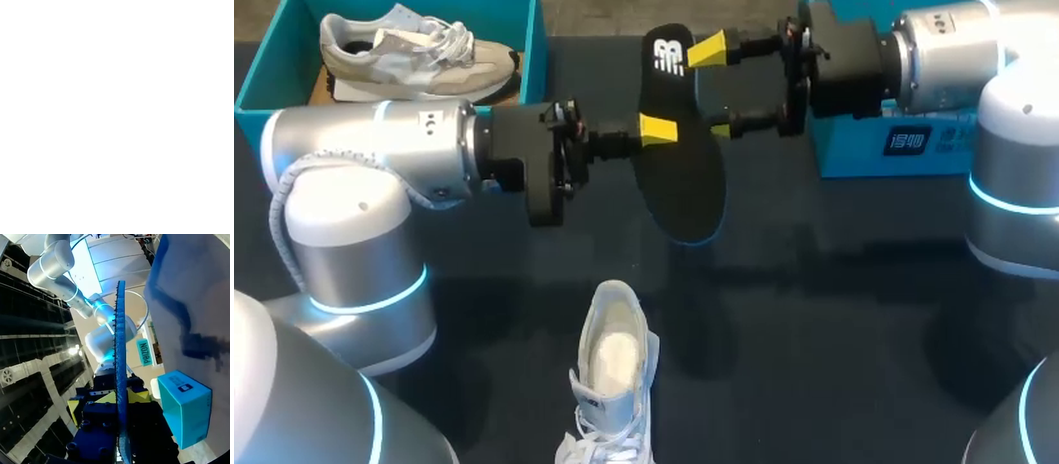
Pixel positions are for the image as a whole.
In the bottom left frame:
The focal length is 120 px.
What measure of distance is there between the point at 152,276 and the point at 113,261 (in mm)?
1926

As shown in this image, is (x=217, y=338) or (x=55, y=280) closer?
(x=217, y=338)

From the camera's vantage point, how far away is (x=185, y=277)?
301 millimetres

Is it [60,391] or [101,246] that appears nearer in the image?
[101,246]

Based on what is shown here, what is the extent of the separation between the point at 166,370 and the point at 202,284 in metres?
0.770

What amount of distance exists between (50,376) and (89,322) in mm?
3414

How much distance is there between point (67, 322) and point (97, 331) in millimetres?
6085

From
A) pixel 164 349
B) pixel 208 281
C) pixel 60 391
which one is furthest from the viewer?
pixel 60 391

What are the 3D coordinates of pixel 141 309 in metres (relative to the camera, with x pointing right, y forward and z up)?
(0.486, 2.021, 0.715)

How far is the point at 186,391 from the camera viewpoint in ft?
1.251

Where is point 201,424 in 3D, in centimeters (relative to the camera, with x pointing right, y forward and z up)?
(35.3, 31.1, -32.1)

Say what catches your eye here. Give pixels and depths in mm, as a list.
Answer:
- insole [120,376]: 81 mm
- teal box [185,409]: 314 mm

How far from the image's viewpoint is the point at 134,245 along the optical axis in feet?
6.047

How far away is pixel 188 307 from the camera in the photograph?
0.363 meters

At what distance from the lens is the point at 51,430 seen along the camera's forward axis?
3.281 m

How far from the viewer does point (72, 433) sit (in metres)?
4.180

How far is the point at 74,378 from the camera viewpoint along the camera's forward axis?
5.550 metres

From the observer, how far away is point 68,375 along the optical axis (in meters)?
5.211
